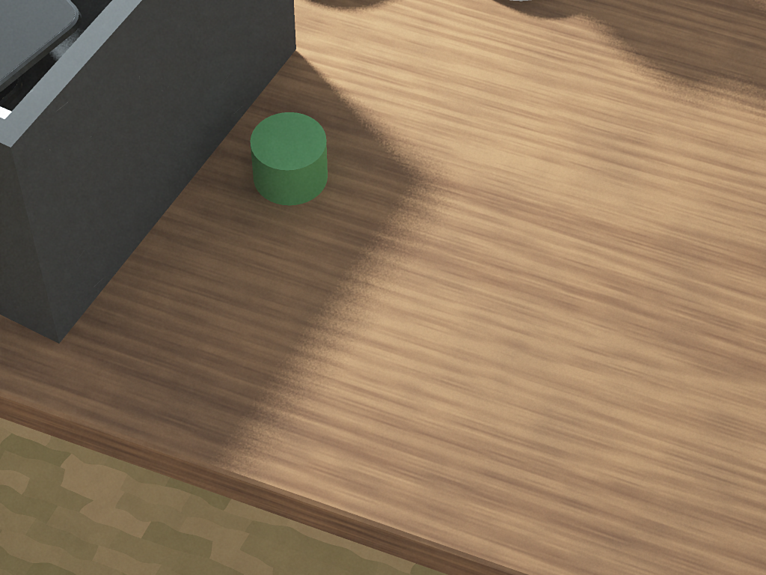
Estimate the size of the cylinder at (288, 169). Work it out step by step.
Real size ≈ 5.5 cm
Opposite edges: (287, 112), (290, 204)
Apparent size = √((290 - 287)² + (204 - 112)²) = 92 px
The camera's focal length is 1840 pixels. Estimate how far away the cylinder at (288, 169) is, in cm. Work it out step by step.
Distance from the camera = focal length × real size / apparent size = 1840 × 5.5 / 92 = 110.0 cm
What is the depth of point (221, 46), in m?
1.069
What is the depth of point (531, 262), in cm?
107.3
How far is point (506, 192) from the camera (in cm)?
110.4
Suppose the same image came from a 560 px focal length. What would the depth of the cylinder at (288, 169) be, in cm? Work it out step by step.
Distance from the camera = focal length × real size / apparent size = 560 × 5.5 / 92 = 33.5 cm
